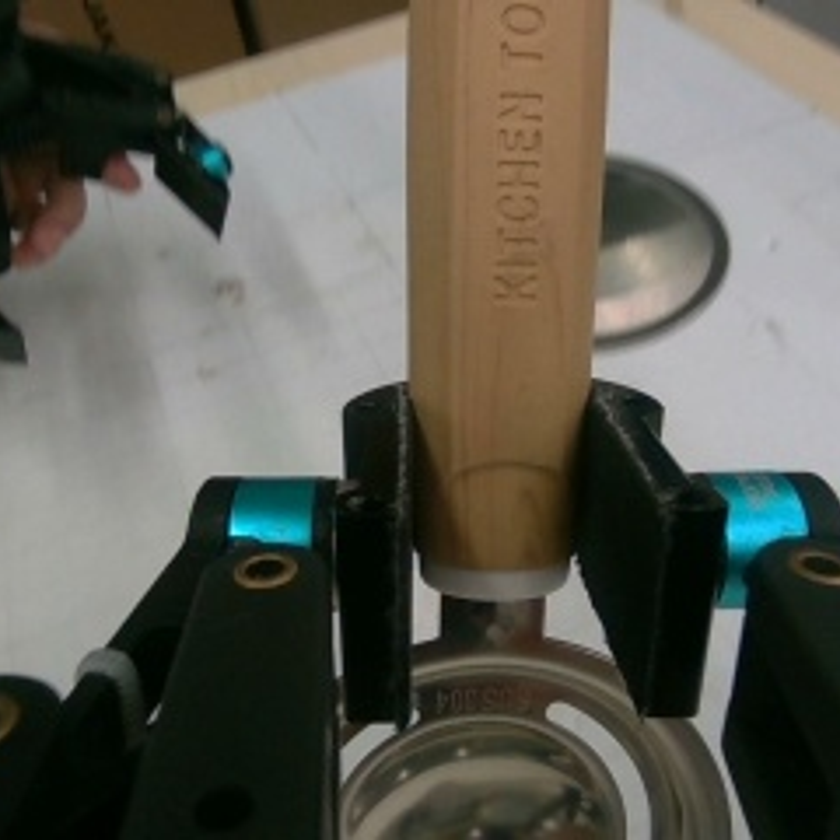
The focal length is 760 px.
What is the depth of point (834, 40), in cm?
170.7
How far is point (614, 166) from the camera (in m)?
0.402
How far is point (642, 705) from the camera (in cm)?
8.1
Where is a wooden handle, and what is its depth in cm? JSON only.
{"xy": [505, 96], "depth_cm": 8.8}
